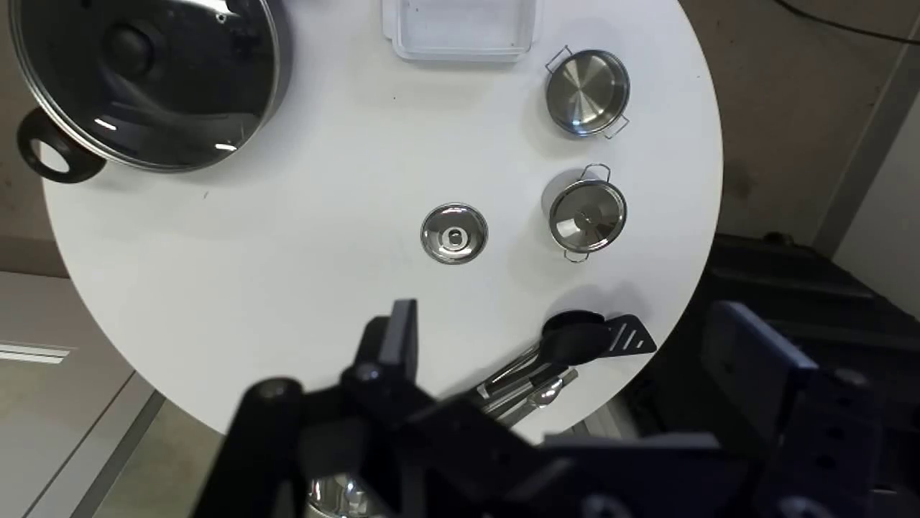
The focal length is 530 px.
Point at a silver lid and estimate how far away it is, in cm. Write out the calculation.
Location: (455, 229)
Opposite edges: (421, 233), (487, 233)
Span in pixels = 487 − 421 = 66 px
Real span ≈ 9.1 cm
Distance = focal length × real span / span in pixels = 530 × 9.1 / 66 = 73.1 cm
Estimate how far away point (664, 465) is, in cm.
9.2
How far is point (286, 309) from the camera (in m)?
0.772
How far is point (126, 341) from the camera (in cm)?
78.4
